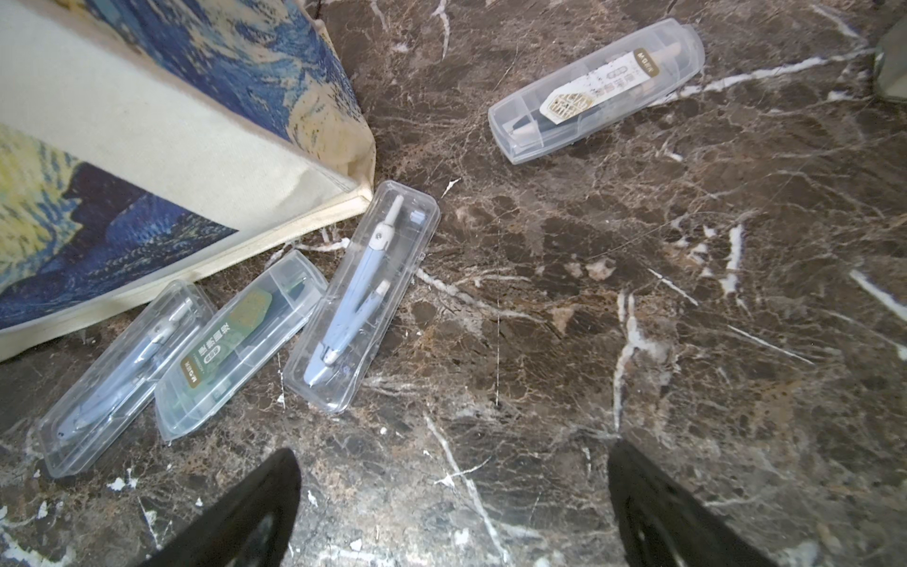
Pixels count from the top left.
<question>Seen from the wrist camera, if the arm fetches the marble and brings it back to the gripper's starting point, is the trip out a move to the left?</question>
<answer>No.</answer>
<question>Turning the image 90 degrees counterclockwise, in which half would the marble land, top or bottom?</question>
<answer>Top.</answer>
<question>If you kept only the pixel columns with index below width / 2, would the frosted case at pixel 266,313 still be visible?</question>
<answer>Yes.</answer>
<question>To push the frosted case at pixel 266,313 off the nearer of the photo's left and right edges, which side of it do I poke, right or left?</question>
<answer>Right.</answer>
